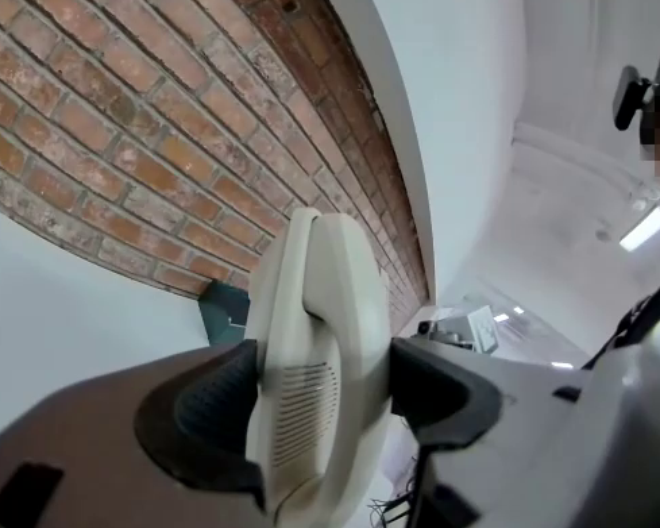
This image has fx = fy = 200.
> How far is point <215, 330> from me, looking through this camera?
About 406 mm from the camera.
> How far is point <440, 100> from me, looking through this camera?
About 412 mm from the camera.
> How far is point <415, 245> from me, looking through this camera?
About 1206 mm from the camera.
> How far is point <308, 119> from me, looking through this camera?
About 392 mm from the camera.
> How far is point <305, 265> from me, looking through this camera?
About 108 mm from the camera.
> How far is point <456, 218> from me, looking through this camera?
About 997 mm from the camera.
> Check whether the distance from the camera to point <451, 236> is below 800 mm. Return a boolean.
false
